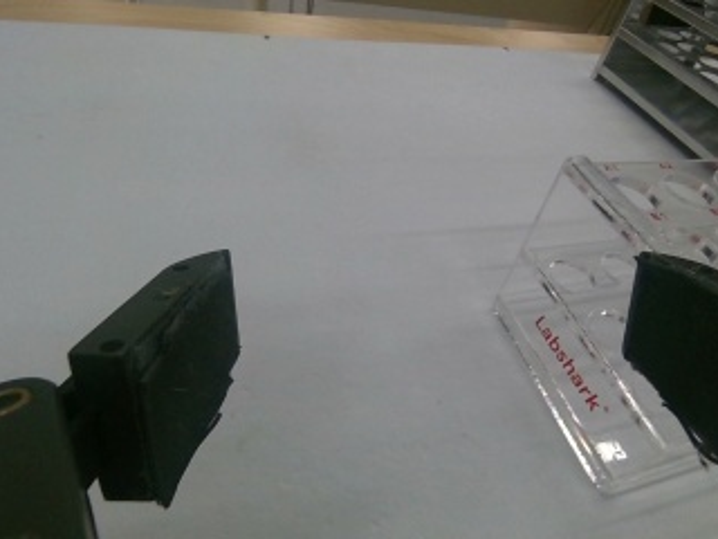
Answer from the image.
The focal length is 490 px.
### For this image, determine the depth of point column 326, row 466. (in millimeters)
I'd estimate 145 mm.

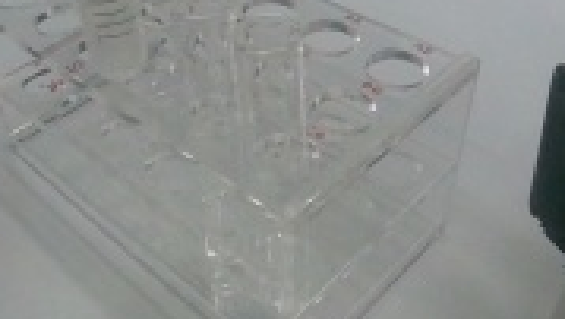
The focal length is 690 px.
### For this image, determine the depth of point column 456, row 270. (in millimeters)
I'd estimate 234 mm.

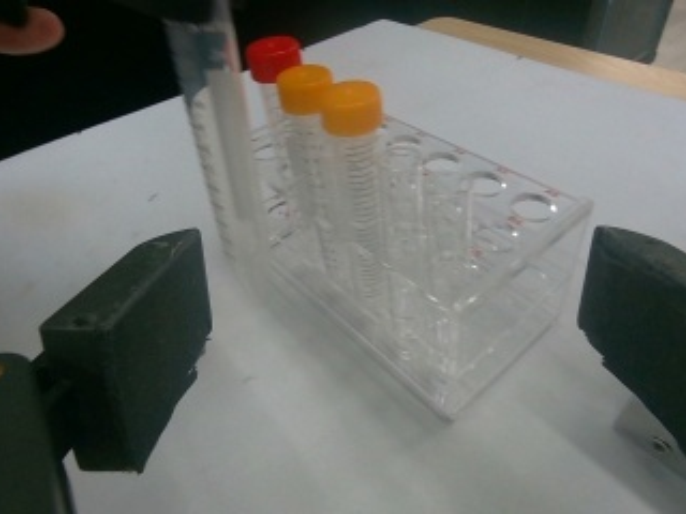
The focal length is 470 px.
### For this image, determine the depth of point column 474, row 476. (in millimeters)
I'd estimate 178 mm.

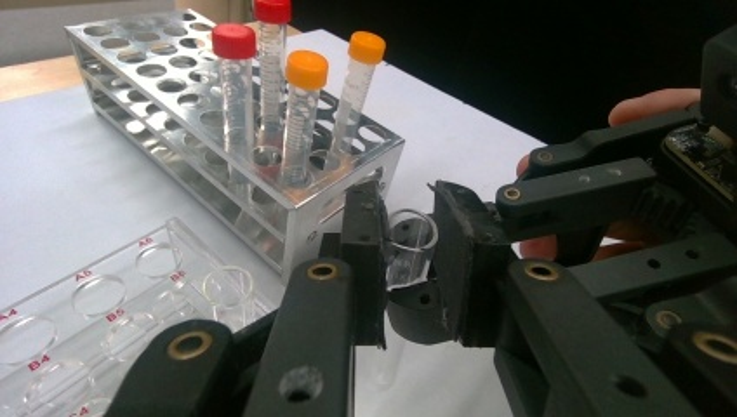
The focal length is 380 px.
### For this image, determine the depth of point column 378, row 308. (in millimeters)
I'd estimate 82 mm.

